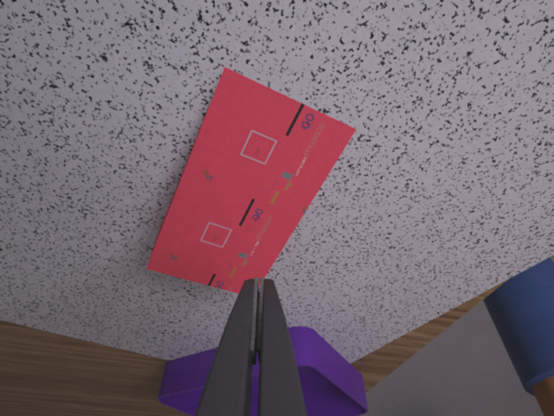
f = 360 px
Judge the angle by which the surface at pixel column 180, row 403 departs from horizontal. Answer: ~90°
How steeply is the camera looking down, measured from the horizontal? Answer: ~46°
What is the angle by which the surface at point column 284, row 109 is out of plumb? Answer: ~78°
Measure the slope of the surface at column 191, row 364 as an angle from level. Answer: ~90°
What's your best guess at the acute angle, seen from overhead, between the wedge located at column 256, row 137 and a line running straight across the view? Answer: ~63°
